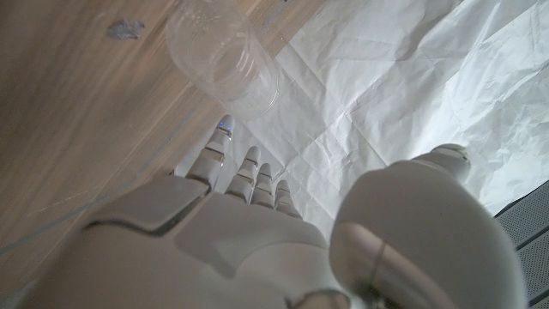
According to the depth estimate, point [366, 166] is sixty-one centimetres from the camera.
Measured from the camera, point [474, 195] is sixty-two centimetres away.
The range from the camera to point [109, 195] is thirty-three centimetres.
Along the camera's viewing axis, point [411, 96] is fifty-four centimetres out.
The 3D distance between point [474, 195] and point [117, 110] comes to ninety-one centimetres.
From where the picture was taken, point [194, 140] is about fifty-five centimetres away.
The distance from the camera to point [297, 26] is forty-eight centimetres.
